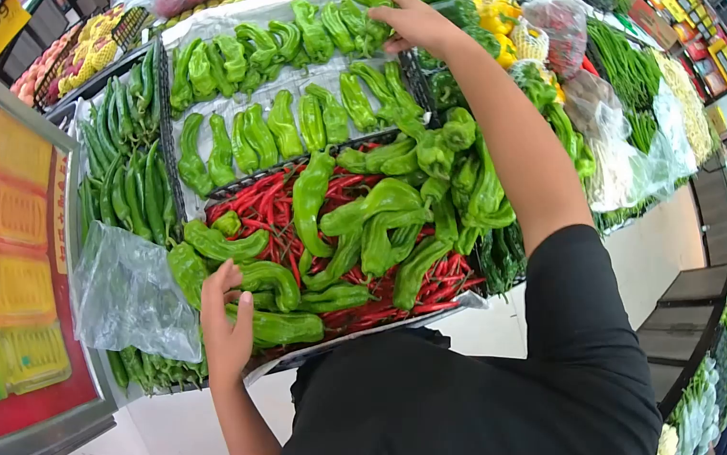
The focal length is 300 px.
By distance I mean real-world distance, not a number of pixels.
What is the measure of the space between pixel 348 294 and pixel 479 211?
232mm

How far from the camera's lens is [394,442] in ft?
0.589

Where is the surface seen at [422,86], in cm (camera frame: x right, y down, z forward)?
(11.5, -28.0, 53.1)

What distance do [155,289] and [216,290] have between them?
210 millimetres

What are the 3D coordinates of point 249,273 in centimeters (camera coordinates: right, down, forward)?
(-17.8, 7.1, 43.5)

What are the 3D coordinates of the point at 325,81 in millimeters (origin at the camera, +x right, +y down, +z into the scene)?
(-82, -315, 577)

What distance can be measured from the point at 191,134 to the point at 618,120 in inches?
35.78

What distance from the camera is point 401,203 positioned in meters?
0.427

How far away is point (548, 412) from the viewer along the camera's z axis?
0.489 ft

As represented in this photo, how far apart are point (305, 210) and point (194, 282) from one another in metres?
0.212

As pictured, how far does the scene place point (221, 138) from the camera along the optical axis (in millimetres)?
509

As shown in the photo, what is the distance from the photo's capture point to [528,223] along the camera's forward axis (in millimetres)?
260

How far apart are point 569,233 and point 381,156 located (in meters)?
0.294

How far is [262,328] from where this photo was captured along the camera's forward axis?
1.414ft

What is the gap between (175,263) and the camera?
0.392 metres

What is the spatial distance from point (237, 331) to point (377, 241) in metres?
0.230

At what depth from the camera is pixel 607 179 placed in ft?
1.551

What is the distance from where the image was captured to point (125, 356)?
39.1cm

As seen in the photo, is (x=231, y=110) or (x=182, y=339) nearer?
(x=182, y=339)

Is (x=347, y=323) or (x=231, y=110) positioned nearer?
(x=347, y=323)
